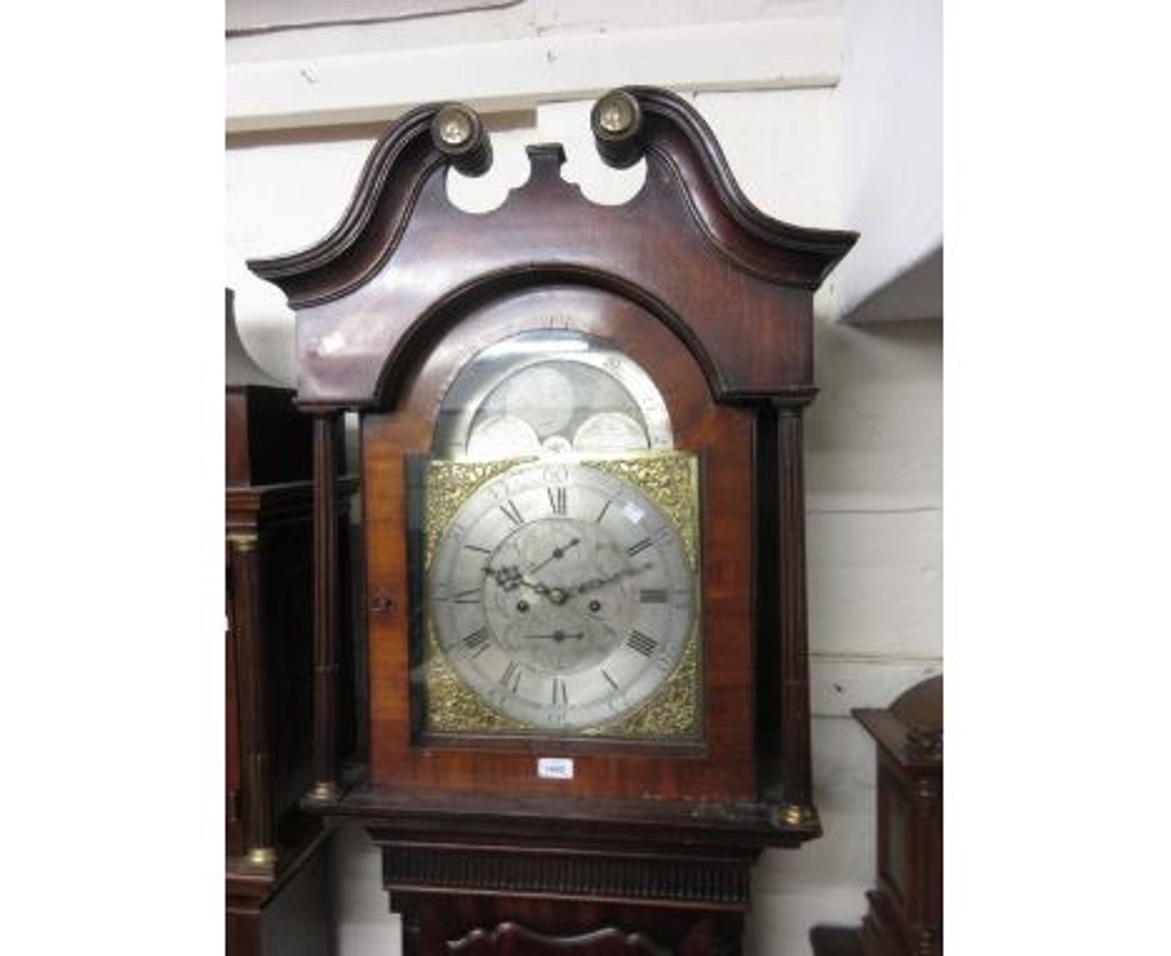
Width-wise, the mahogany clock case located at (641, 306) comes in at 22.4 inches.
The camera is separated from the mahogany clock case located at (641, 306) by 39.7 inches.
